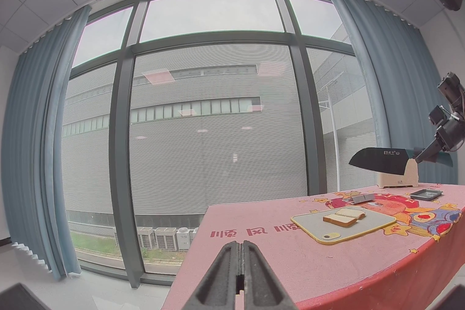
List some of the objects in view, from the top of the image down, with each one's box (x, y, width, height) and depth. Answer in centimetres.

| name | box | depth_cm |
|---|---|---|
| yellow-edged cutting board | [291, 206, 105, 39] | 32.6 |
| bread slice | [335, 207, 31, 12] | 39.3 |
| bread slice | [323, 213, 34, 14] | 34.5 |
| white air conditioner unit | [155, 227, 23, 24] | 115.6 |
| white air conditioner unit | [137, 227, 20, 23] | 115.0 |
| white air conditioner unit | [176, 227, 15, 24] | 116.2 |

